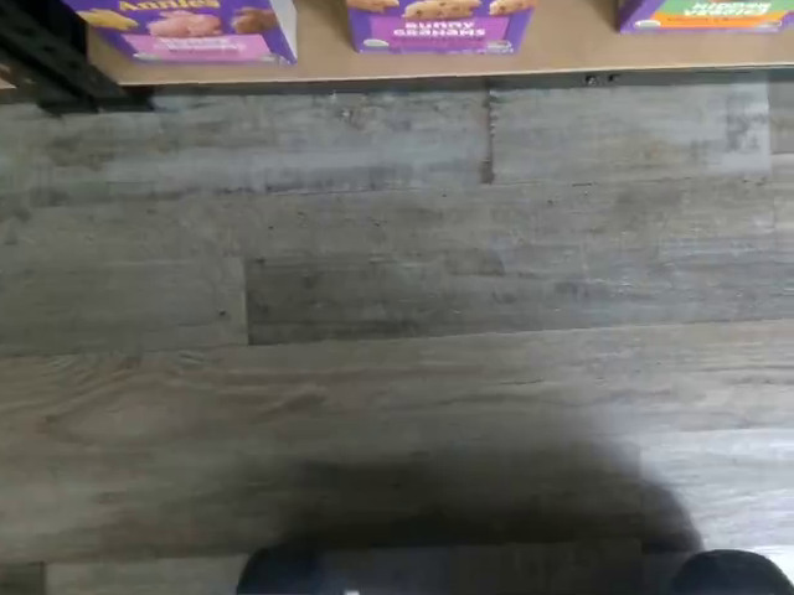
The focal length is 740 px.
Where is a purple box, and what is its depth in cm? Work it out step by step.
Pixel: (385, 25)
Edges: (351, 27), (526, 27)
Apparent span = 526 − 351 = 175 px
Real span ≈ 13.6 cm
Depth = focal length × real span / apparent span = 740 × 13.6 / 175 = 57.5 cm
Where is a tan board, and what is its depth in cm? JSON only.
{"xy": [572, 37], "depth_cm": 64.8}
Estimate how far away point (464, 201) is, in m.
0.71
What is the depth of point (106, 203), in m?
0.72
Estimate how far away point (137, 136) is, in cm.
71.9
